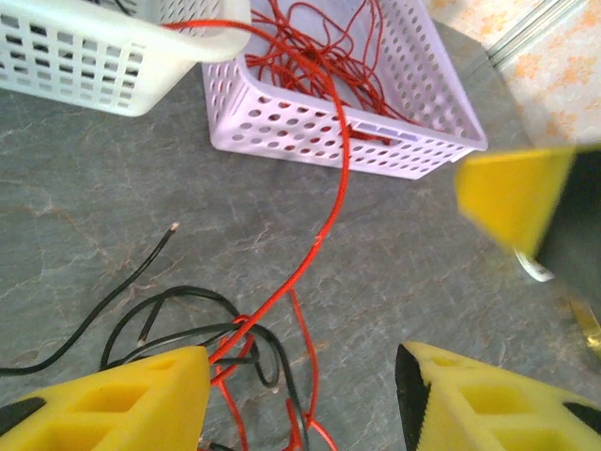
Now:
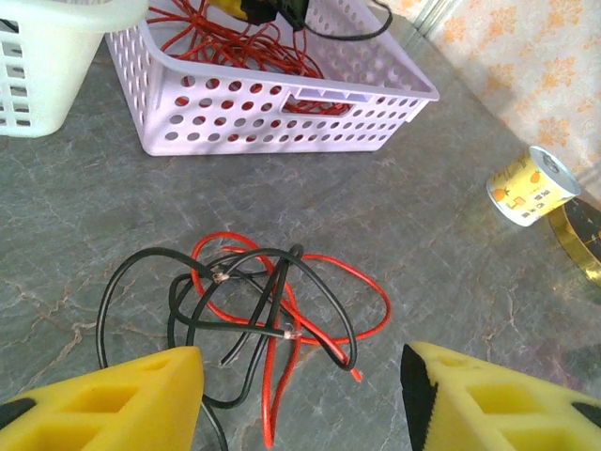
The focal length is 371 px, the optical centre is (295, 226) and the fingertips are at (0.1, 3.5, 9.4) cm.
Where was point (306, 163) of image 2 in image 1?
[349, 179]
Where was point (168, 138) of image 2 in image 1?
[234, 138]
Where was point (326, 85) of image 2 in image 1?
[383, 122]
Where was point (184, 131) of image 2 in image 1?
[249, 135]
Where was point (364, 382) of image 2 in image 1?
[351, 388]
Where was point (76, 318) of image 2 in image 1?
[133, 279]
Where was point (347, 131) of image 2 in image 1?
[393, 159]
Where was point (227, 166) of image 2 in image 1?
[278, 170]
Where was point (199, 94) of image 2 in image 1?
[271, 110]
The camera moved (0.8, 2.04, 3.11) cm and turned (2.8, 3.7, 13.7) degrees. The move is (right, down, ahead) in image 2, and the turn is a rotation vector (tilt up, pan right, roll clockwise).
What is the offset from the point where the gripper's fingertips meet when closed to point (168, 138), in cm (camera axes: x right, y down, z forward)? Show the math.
Same point in image 1: (234, 138)
Lens distortion: small
Corrected for the turn = (234, 138) rotated by (-2.8, -3.7, -13.7) degrees = (193, 175)
Shift in y = 175 - 138 = 37 px
Pixels from centre = 175 - 226 = -51 px
Depth = (focal length * move down - pixels from centre * move ahead) / shift = (371 * 2.04 - (-51) * 3.11) / 37 = (756.84 - (-158.61)) / 37 = 915.45 / 37 = 24.7 cm
Right of the camera = (x - centre x) * depth / focal length = (168 - 295) * 24.7 / 371 = -8.5 cm
Down from the camera = (y - centre y) * depth / focal length = (138 - 226) * 24.7 / 371 = -5.9 cm
From the fingertips = (right, down, depth) - fingertips = (-8.5, -5.9, 24.7) - (0.1, 3.5, 9.4) = (-8.6, -9.4, 15.3) cm
Between the fingers? no
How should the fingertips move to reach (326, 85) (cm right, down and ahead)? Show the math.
Same point in image 1: (383, 122)
Lens distortion: small
Corrected for the turn = (383, 122) rotated by (-2.8, -3.7, -13.7) degrees = (333, 128)
Shift in y = 128 - 85 = 43 px
Pixels from centre = 128 - 226 = -98 px
Depth = (focal length * move down - pixels from centre * move ahead) / shift = (371 * 2.04 - (-98) * 3.11) / 43 = (756.84 - (-304.78)) / 43 = 1061.62 / 43 = 24.7 cm
Right of the camera = (x - centre x) * depth / focal length = (326 - 295) * 24.7 / 371 = 2.1 cm
Down from the camera = (y - centre y) * depth / focal length = (85 - 226) * 24.7 / 371 = -9.4 cm
From the fingertips = (right, down, depth) - fingertips = (2.1, -9.4, 24.7) - (0.1, 3.5, 9.4) = (2.0, -12.9, 15.3) cm
Between the fingers? no
